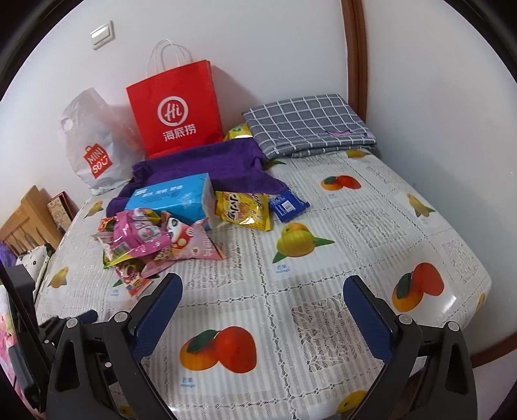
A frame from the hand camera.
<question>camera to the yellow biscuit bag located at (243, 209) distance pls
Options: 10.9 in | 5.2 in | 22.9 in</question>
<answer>10.9 in</answer>
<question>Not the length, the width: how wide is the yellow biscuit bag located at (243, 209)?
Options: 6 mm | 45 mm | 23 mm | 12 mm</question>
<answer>45 mm</answer>
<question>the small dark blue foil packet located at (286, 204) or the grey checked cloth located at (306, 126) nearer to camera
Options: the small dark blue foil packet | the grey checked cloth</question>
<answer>the small dark blue foil packet</answer>
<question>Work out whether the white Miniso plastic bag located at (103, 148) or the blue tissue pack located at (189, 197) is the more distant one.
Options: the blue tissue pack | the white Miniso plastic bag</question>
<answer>the white Miniso plastic bag</answer>
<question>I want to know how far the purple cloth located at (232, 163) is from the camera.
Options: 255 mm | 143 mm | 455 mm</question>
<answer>455 mm</answer>
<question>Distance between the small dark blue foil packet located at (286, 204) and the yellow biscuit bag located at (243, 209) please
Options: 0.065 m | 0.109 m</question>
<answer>0.065 m</answer>
